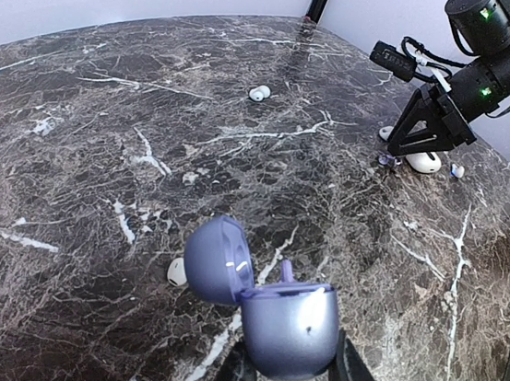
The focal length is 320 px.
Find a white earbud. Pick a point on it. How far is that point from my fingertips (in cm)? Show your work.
Where the fingertips would meet: pixel (293, 353), depth ≈ 9.2 cm
White earbud: pixel (177, 277), depth ≈ 18.7 cm
Ahead = object depth − fingertip depth = 18.7 − 9.2 = 9.5 cm
Right of the fingertips ≈ -7.1 cm
Down from the fingertips ≈ 0.4 cm
Distance = √(ahead² + right² + down²) = √(9.5² + (-7.1)² + 0.4²) = 11.9 cm
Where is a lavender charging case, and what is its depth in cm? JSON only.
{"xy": [290, 316], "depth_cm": 7.7}
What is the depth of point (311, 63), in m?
0.53
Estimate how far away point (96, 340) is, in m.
0.15
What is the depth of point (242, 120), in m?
0.34
